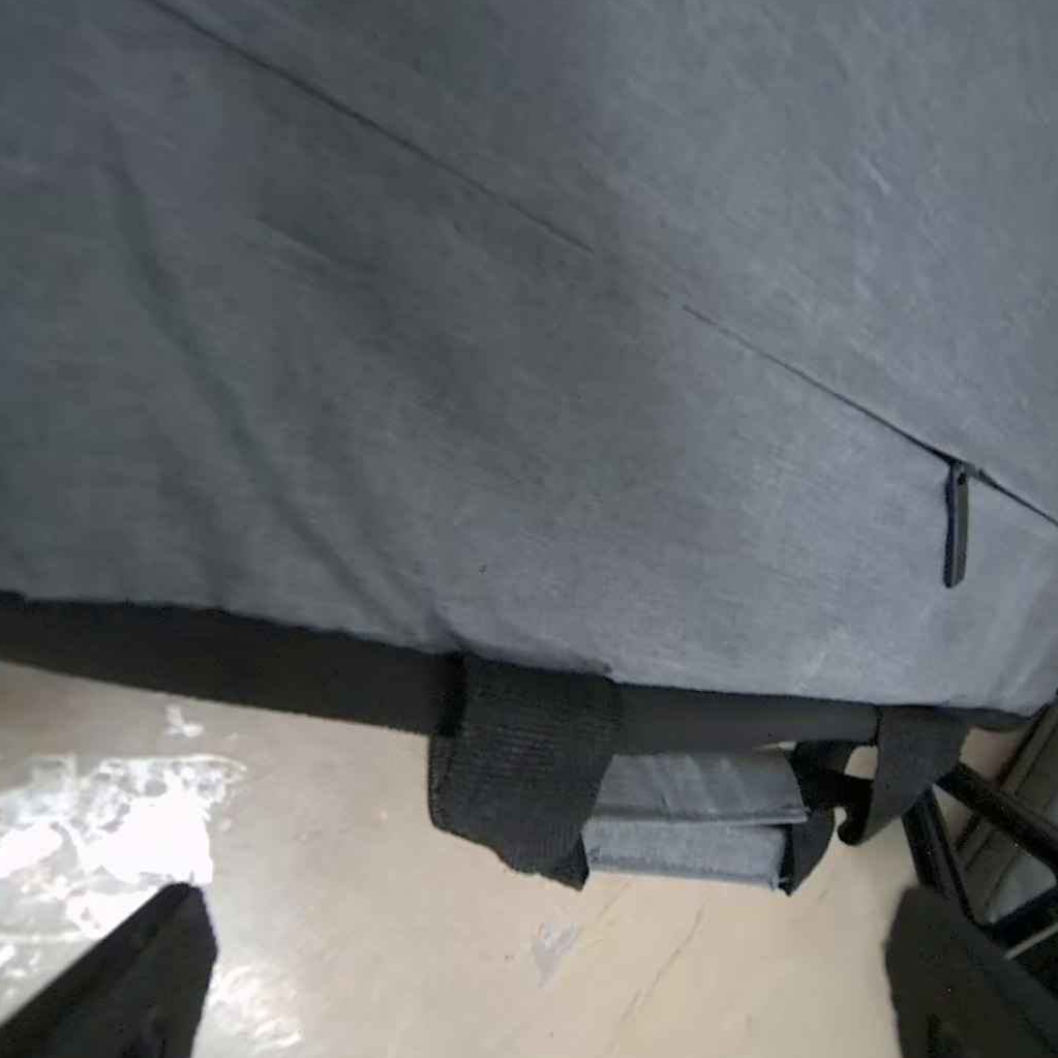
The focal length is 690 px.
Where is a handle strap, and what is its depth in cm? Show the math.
Location: (519, 780)
Endpoints: (495, 853), (547, 671)
Size in pixels = sqrt((547 - 495)^2 + (853 - 671)^2) = 189 px
Actual size: about 3.5 cm
Depth = focal length * actual size / size in pixels = 690 * 3.5 / 189 = 12.8 cm
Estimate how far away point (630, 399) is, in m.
0.126
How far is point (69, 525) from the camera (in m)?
0.090
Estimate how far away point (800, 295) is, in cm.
14.0
